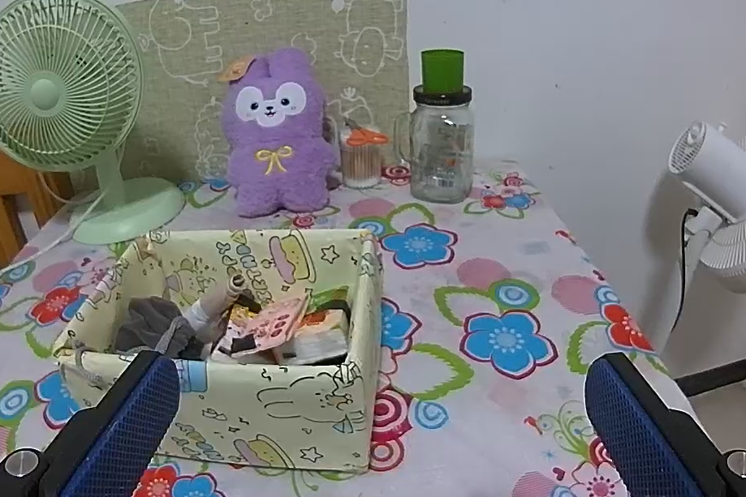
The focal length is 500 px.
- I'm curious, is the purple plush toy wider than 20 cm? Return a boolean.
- False
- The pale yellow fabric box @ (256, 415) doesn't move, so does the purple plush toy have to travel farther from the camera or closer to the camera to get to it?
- Closer.
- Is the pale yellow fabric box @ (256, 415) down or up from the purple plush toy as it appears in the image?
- Down.
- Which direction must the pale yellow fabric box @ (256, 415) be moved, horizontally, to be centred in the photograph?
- Right.
